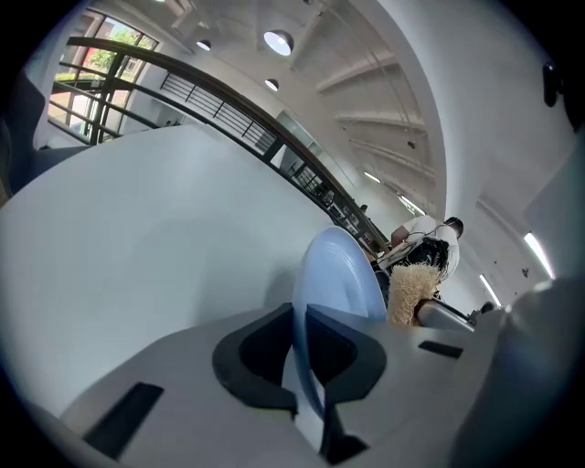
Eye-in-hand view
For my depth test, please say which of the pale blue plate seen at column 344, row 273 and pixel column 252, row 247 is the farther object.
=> pixel column 252, row 247
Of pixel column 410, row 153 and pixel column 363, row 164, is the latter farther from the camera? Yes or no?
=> yes
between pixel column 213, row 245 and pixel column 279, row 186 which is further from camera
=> pixel column 279, row 186
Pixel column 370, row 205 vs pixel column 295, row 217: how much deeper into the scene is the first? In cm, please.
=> 510.5 cm
